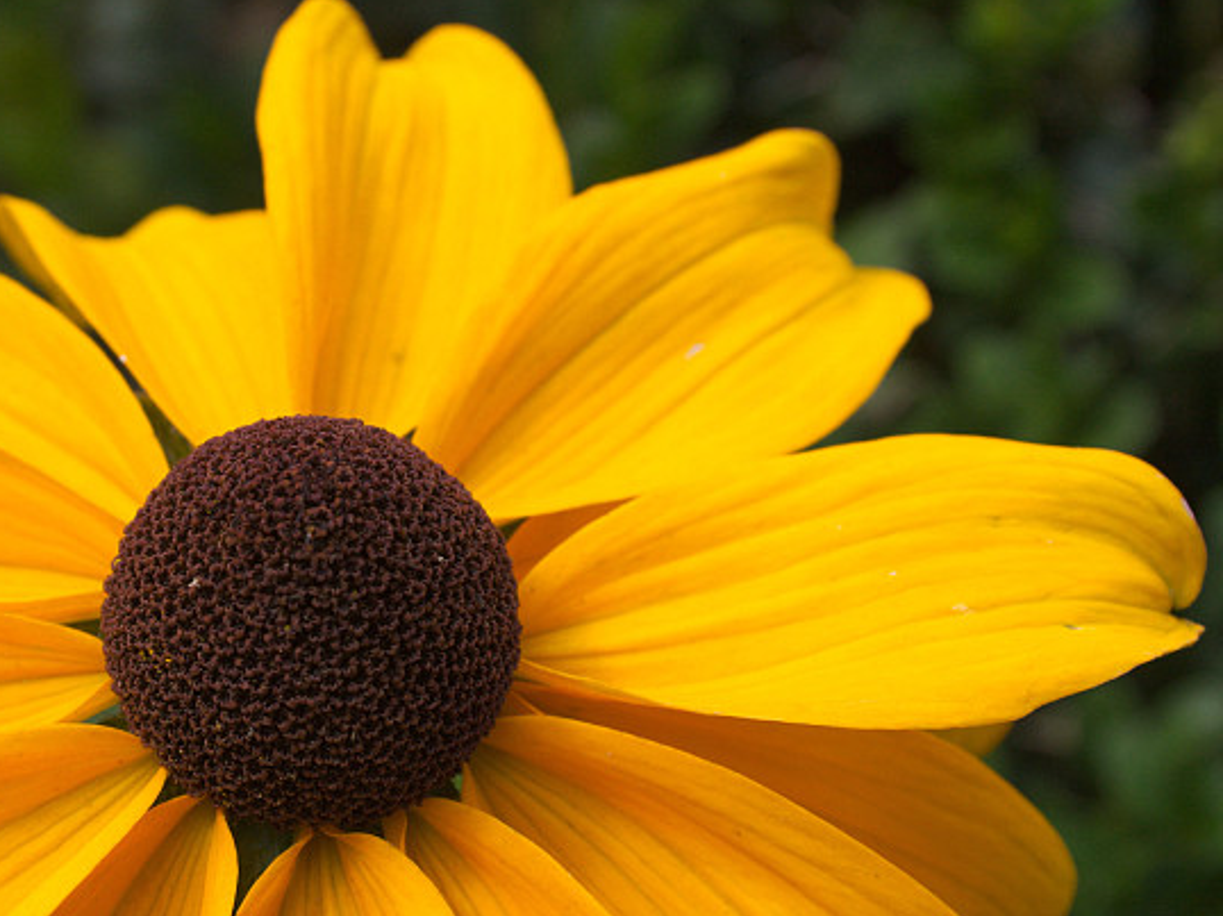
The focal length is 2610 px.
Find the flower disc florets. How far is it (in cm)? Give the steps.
Position in the image: (310, 621)
Opposite edges: (123, 535), (496, 708)
Size in the image = √((496 - 123)² + (708 - 535)²) = 411 px
Actual size ≈ 1.9 cm
Distance from the camera = focal length × actual size / size in the image = 2610 × 1.9 / 411 = 12.1 cm
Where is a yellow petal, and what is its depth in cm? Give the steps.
Position in the image: (871, 587)
Opposite edges: (523, 614), (1199, 560)
Size in the image = √((1199 - 523)² + (614 - 560)²) = 678 px
Actual size ≈ 3.2 cm
Distance from the camera = focal length × actual size / size in the image = 2610 × 3.2 / 678 = 12.3 cm
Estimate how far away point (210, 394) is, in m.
0.14
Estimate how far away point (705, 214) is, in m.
0.14
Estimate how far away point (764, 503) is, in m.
0.13
